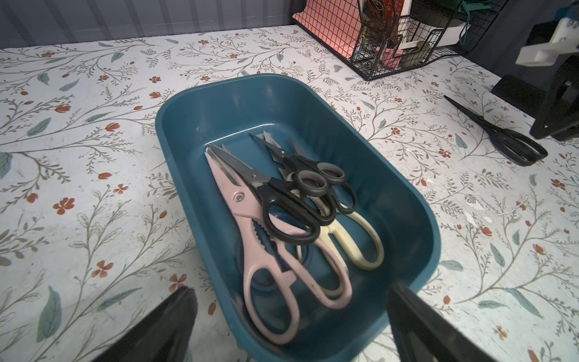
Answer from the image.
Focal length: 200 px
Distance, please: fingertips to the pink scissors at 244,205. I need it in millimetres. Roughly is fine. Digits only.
110
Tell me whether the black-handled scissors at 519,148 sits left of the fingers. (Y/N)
N.
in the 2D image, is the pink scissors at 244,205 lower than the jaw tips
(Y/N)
N.
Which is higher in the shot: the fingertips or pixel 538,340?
The fingertips.
